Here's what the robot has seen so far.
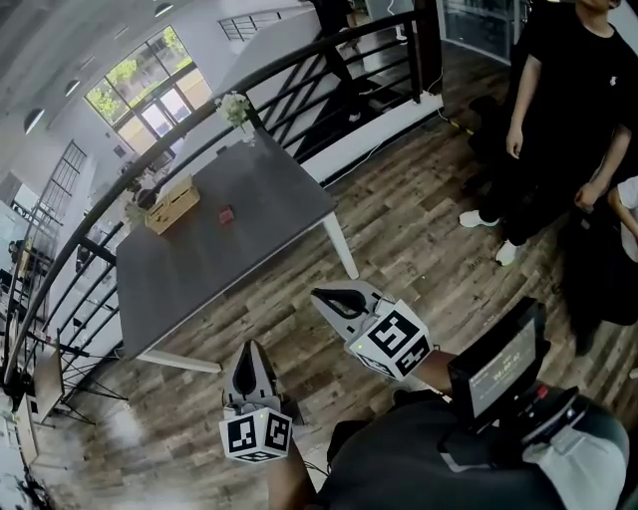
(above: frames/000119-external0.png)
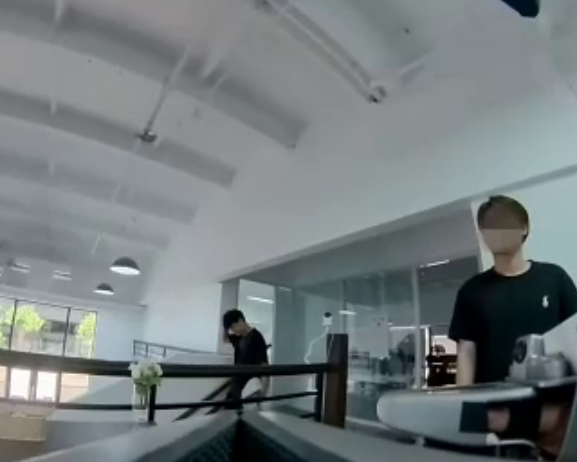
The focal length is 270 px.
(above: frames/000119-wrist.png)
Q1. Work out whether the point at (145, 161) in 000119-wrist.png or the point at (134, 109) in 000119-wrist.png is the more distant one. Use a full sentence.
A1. Of the two, the point at (145, 161) in 000119-wrist.png and the point at (134, 109) in 000119-wrist.png, the farther is the point at (145, 161) in 000119-wrist.png.

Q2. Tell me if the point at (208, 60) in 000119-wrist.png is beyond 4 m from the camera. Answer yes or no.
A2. no

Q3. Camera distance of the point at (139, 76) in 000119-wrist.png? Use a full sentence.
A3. The point at (139, 76) in 000119-wrist.png has a depth from the camera of 2.47 m.

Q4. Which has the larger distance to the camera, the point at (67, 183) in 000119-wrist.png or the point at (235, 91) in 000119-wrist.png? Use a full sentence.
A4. Of the point at (67, 183) in 000119-wrist.png and the point at (235, 91) in 000119-wrist.png, the one sitting further away is the point at (67, 183) in 000119-wrist.png.

